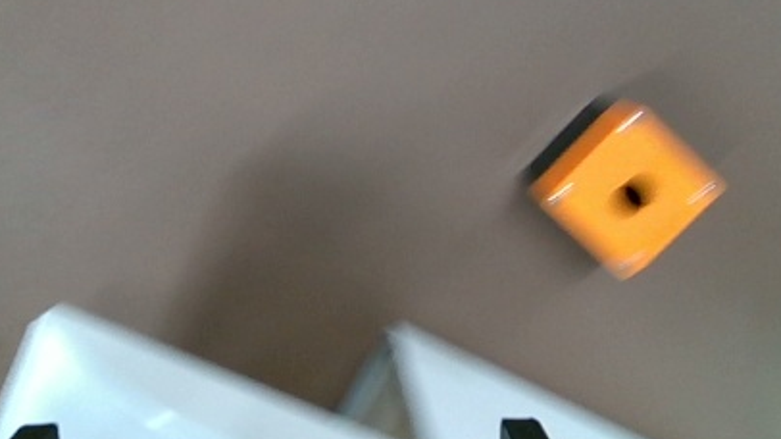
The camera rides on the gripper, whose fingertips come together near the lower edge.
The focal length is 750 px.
Determine the lateral and vertical displacement of the end effector required to align it with the orange box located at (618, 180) in the gripper's frame.
Answer: 18.7cm right / 1.6cm up
Would a 20cm advance of the TCP along its approach vector fall short of the orange box? Return a boolean.
Answer: true
